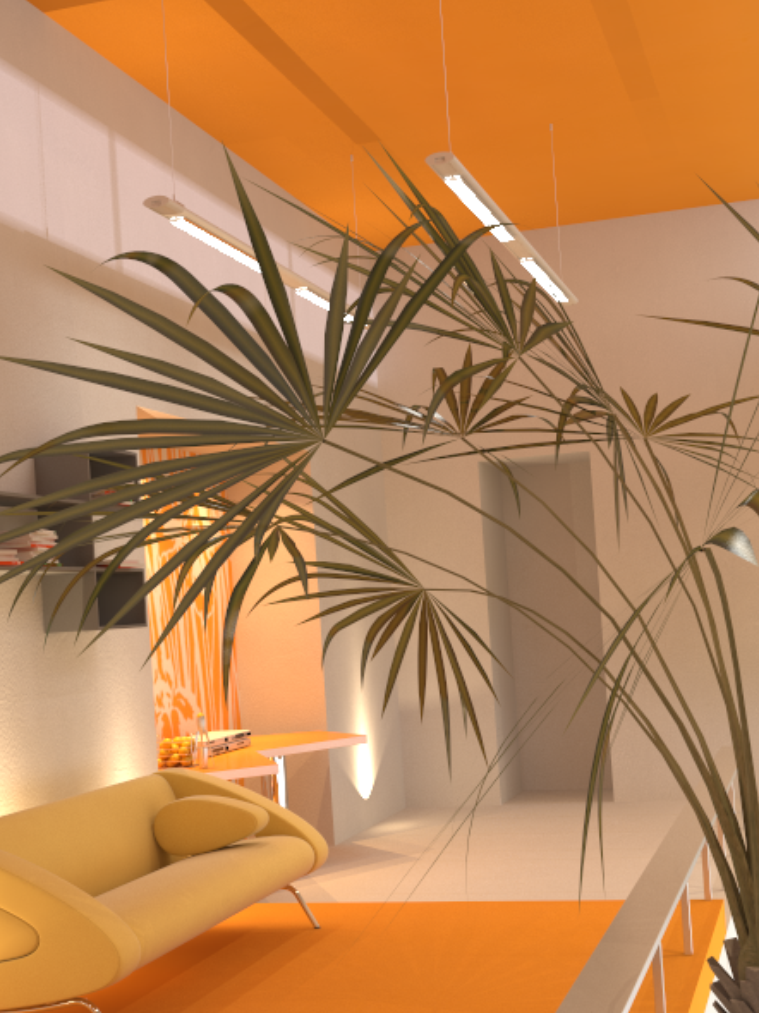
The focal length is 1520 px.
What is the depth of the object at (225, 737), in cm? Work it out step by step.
Edge pixels: (205, 737), (251, 737)
Physical size ≈ 26.9 cm
Apparent size = 251 - 205 = 46 px
Distance = focal length * physical size / apparent size = 1520 * 26.9 / 46 = 888.9 cm
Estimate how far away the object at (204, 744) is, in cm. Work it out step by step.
Edge pixels: (202, 712), (204, 769)
Physical size ≈ 29.2 cm
Apparent size = sqrt((204 - 202)^2 + (769 - 712)^2) = 57 px
Distance = focal length * physical size / apparent size = 1520 * 29.2 / 57 = 778.7 cm
